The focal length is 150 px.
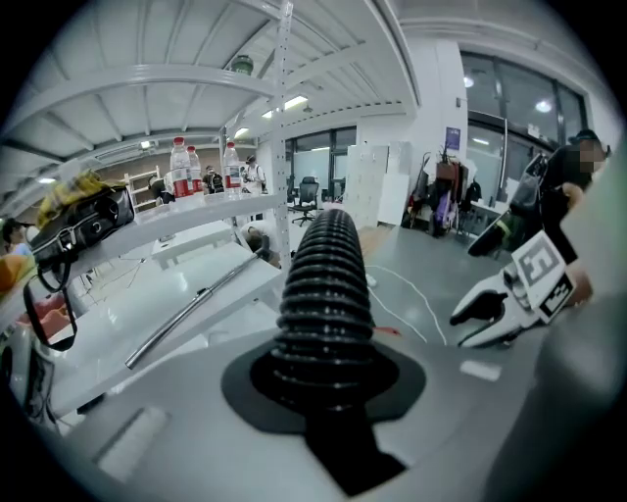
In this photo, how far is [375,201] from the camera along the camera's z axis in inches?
117.21

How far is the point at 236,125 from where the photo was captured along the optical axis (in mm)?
584

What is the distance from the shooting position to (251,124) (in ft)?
10.54

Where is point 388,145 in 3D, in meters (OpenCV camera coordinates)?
(1.418, -2.136, 2.444)

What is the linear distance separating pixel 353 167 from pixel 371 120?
50.69 inches

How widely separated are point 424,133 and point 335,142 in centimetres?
242.5

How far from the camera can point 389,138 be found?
2.58m

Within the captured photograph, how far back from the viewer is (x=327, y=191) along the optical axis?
14.278 ft

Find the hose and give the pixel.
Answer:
(323, 285)

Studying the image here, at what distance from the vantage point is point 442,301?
3.186 feet

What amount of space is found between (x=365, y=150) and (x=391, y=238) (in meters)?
2.05

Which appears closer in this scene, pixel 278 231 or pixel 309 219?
pixel 278 231

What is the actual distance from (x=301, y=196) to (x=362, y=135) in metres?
2.13

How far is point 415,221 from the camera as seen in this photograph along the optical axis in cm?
277.4

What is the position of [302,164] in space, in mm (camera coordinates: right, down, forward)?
(-541, -2938, 4552)

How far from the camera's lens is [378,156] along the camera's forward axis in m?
2.61

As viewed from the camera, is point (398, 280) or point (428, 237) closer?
point (398, 280)
